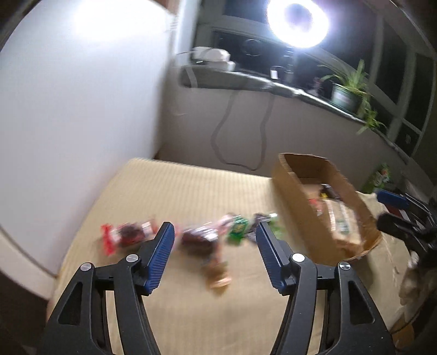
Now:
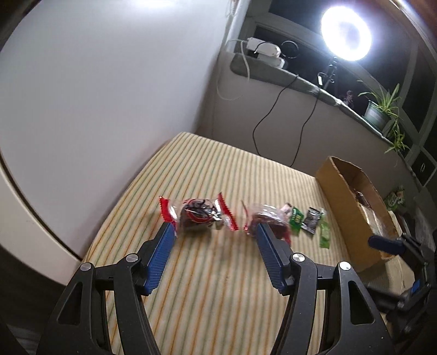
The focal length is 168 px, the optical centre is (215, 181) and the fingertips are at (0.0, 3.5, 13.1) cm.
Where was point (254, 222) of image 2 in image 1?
[182, 240]
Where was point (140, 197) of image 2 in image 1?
[92, 227]
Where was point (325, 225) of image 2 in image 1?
[277, 230]
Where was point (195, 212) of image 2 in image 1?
[127, 235]
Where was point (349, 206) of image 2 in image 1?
[303, 205]
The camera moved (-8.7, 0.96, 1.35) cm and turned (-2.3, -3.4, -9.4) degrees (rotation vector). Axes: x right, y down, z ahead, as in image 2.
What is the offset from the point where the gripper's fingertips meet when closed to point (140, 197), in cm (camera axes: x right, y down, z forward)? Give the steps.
Same point in image 1: (92, 227)
Lens distortion: too large to triangulate
Depth by eye ≈ 19.8 cm
Right of the camera ≈ -9.6 cm
Down from the camera ≈ 2.1 cm
From the fingertips = (right, down, depth) − fingertips = (-9.6, 2.1, 19.8) − (0.0, 3.5, 13.1) = (-9.6, -1.4, 6.7) cm
Between the fingers? no
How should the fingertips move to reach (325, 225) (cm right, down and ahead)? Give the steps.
Same point in image 1: (277, 230)
Lens distortion: too large to triangulate
Depth by eye ≈ 23.5 cm
Right of the camera ≈ 18.8 cm
Down from the camera ≈ 7.7 cm
From the fingertips = (right, down, depth) − fingertips = (18.8, 7.7, 23.5) − (0.0, 3.5, 13.1) = (18.8, 4.2, 10.4) cm
Between the fingers? no
